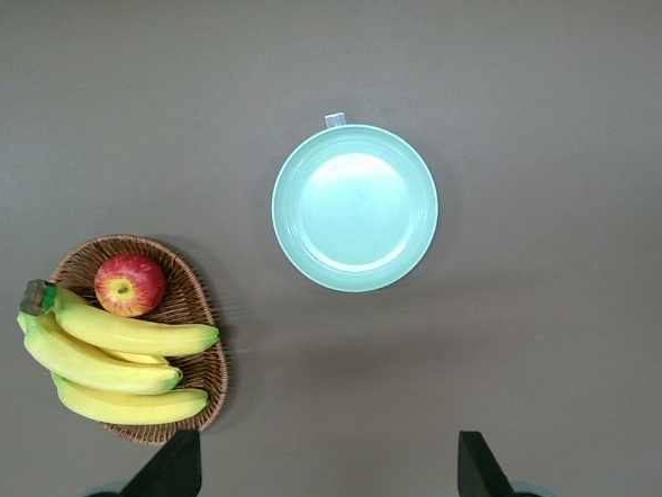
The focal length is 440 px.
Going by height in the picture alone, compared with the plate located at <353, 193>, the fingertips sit lower.
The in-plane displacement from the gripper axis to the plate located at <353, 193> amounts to 0.3cm to the right and 12.8cm up.
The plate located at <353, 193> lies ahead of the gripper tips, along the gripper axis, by 38.1cm.
